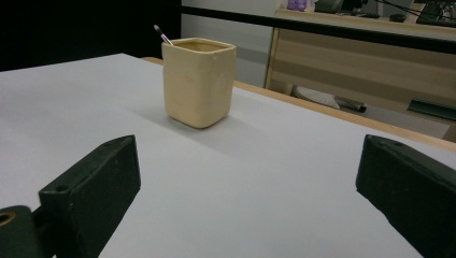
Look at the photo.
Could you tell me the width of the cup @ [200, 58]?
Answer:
~9.6 centimeters.
